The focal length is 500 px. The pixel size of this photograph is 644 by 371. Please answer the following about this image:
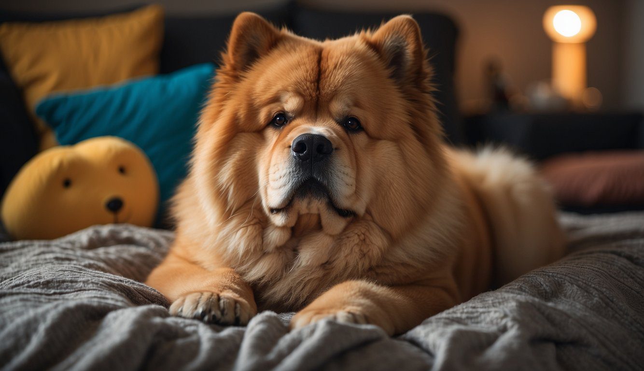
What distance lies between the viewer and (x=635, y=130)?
3.34 m

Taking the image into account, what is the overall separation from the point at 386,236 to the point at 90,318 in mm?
725

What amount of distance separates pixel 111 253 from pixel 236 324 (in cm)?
65

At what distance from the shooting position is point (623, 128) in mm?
3318

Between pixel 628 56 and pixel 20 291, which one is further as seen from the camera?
pixel 628 56

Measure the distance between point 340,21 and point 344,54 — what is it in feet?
4.76

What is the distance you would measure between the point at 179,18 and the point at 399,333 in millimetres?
2289

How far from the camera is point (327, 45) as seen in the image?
144 cm

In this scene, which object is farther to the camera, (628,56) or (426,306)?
(628,56)

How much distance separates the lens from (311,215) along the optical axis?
1295 mm

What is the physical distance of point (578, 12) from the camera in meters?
3.87

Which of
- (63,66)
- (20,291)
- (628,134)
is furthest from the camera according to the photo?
(628,134)

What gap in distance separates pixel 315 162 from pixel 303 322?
1.29ft

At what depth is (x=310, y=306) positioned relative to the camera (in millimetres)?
1060

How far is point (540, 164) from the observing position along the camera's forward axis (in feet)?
11.0

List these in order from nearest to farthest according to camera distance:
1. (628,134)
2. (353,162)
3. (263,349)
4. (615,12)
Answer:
(263,349)
(353,162)
(628,134)
(615,12)

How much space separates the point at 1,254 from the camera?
4.83 feet

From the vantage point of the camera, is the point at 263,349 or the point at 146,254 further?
the point at 146,254

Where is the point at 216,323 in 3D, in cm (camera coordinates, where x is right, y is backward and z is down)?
(-22, -104, 29)

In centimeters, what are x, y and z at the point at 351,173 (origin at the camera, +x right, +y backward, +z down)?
(7, -124, -3)

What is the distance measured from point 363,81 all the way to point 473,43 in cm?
303

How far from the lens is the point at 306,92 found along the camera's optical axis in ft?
4.33

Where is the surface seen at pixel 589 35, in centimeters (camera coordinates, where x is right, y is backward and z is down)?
(207, -389, -116)
